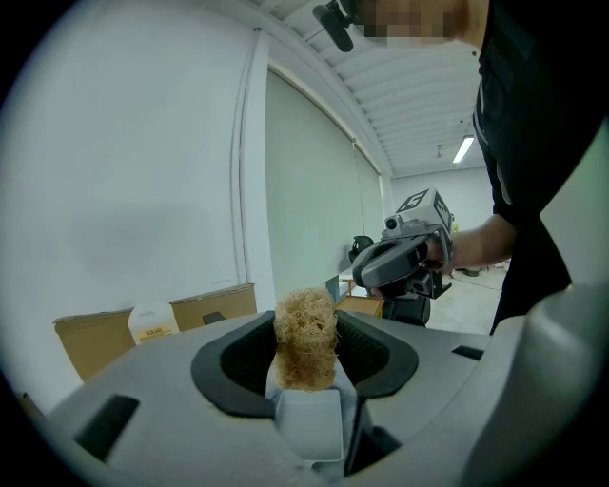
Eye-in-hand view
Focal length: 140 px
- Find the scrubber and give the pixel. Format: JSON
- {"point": [305, 341]}
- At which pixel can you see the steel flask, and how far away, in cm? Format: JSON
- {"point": null, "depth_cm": null}
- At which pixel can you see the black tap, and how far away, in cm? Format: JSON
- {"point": null, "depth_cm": null}
